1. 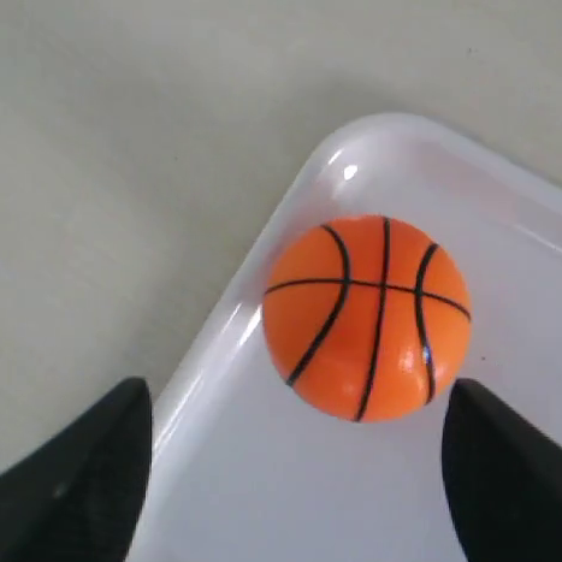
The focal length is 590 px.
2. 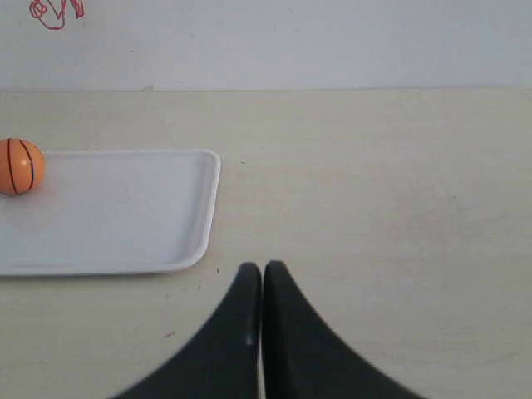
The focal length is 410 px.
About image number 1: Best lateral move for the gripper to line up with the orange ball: right.
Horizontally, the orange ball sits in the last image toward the left.
